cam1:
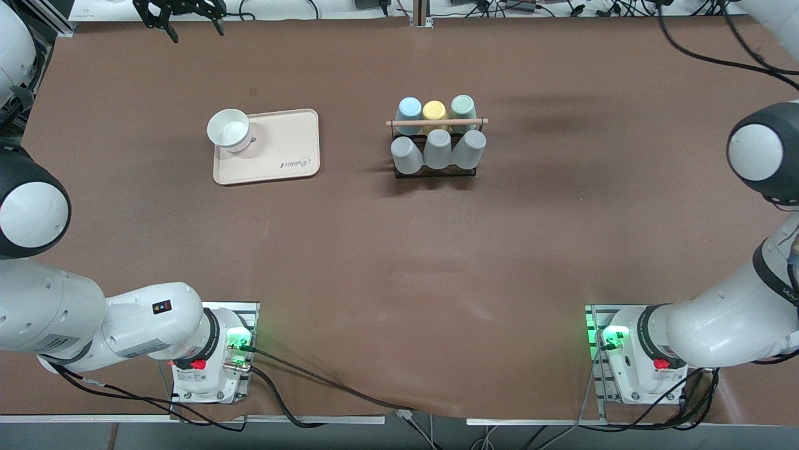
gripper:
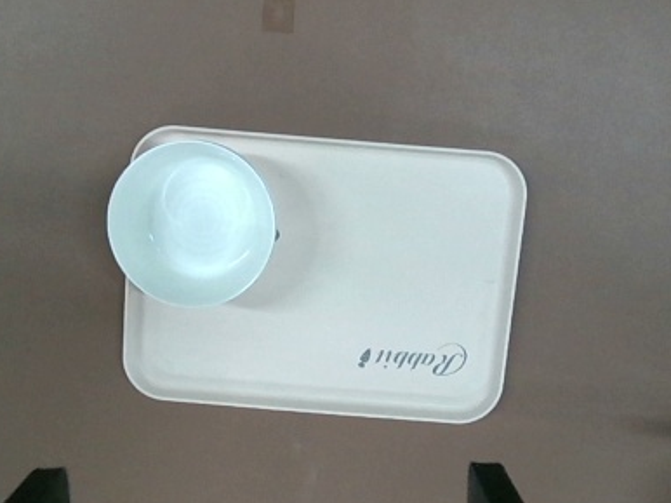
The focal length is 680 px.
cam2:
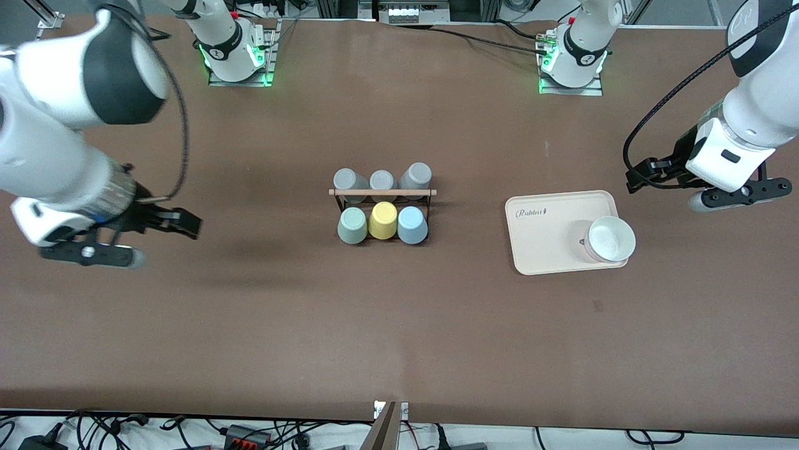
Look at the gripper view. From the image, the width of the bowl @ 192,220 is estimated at 0.121 metres.
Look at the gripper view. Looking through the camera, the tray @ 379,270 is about 0.541 metres away.
